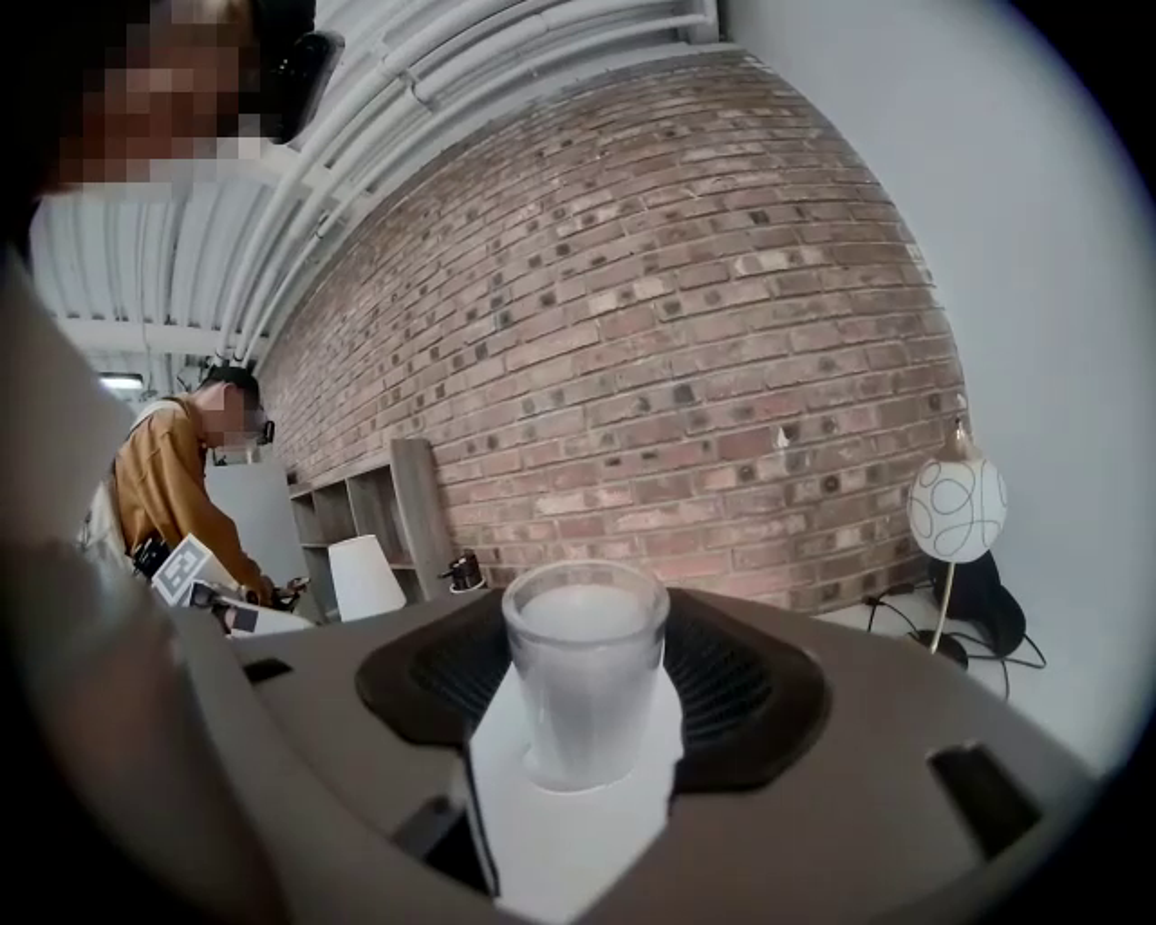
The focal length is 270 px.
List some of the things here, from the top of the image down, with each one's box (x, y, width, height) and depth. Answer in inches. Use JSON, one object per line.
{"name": "gray wooden shelf", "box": [291, 439, 162, 182], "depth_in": 29.8}
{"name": "white lampshade", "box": [329, 535, 77, 86], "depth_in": 18.0}
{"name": "small black object", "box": [439, 549, 45, 44], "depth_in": 23.2}

